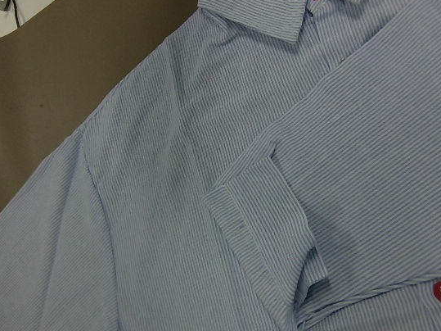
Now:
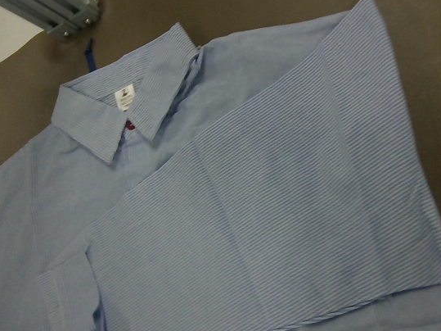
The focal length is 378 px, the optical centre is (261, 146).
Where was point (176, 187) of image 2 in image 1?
[403, 56]
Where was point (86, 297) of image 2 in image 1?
[282, 212]
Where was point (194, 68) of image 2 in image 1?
out of view
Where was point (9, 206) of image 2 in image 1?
[146, 119]
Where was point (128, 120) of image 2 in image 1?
out of view
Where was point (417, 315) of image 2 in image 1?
out of view
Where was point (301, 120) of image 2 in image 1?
out of view
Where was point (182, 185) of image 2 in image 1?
[413, 52]
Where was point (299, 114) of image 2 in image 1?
out of view
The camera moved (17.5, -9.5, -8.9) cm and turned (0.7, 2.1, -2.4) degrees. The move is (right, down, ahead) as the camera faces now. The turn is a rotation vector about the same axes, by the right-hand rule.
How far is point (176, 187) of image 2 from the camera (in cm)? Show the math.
Match in image 1: (403, 56)
Lens distortion: small
With the camera's turn undone = (403, 56) rotated by (-0.7, -2.1, 2.4) degrees = (391, 68)
Shift in x = 391 - 176 = 215 px
Pixels from centre = 391 - 261 = 130 px
Depth = (focal length · move right - pixels from centre · move ahead) / shift = (378 · 17.5 - 130 · (-8.9)) / 215 = (6615 - (-1157)) / 215 = 7772 / 215 = 36.1 cm
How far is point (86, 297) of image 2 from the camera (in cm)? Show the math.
Match in image 1: (282, 212)
Lens distortion: small
With the camera's turn undone = (282, 212) rotated by (-0.7, -2.1, 2.4) degrees = (265, 217)
Shift in x = 265 - 86 = 179 px
Pixels from centre = 265 - 261 = 4 px
Depth = (focal length · move right - pixels from centre · move ahead) / shift = (378 · 17.5 - 4 · (-8.9)) / 179 = (6615 - (-35.6)) / 179 = 6650.6 / 179 = 37.2 cm
